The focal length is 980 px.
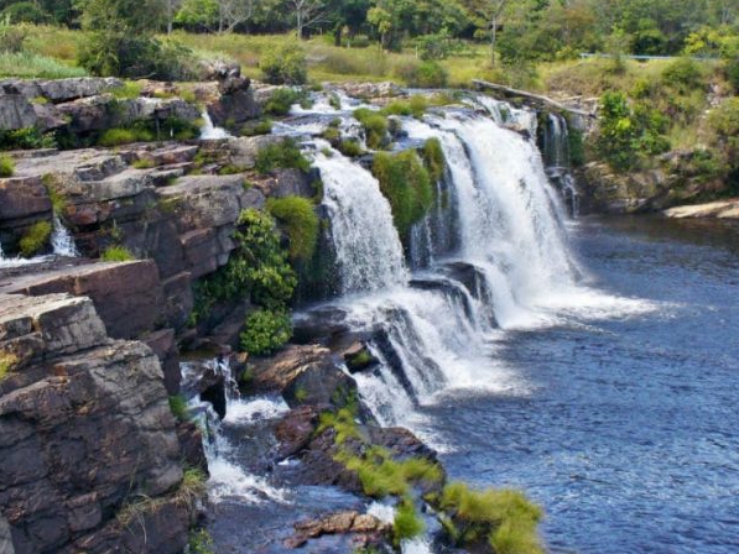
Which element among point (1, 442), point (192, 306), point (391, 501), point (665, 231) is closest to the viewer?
point (1, 442)

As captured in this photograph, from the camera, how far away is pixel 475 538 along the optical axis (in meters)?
16.0

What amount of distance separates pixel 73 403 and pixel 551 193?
2925 cm

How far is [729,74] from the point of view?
48994mm

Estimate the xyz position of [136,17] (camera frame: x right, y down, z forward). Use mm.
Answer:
(-7643, -8518, 32107)

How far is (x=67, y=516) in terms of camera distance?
40.7 ft

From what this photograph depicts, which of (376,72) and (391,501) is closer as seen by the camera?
(391,501)

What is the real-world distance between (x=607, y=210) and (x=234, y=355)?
95.7ft

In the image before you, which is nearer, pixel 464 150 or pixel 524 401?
pixel 524 401

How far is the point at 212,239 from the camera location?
20852 mm

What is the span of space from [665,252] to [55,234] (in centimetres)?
2586

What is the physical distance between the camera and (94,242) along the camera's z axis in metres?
18.3

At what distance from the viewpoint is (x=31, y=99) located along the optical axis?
80.5 ft

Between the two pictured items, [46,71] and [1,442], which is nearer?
[1,442]

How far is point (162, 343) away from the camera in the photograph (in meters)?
16.3

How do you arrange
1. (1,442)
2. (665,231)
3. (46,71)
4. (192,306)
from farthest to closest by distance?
(665,231) > (46,71) > (192,306) > (1,442)

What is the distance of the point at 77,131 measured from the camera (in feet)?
82.4

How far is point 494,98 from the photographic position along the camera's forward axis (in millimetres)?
45893

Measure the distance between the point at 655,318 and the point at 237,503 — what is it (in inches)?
697

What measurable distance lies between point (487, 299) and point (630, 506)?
1135 centimetres

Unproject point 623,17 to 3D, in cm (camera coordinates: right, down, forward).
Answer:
(1564, -1599, 6076)

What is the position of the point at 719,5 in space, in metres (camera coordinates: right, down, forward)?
(24.03, -18.64, 67.73)

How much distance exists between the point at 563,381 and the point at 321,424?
8.37 meters
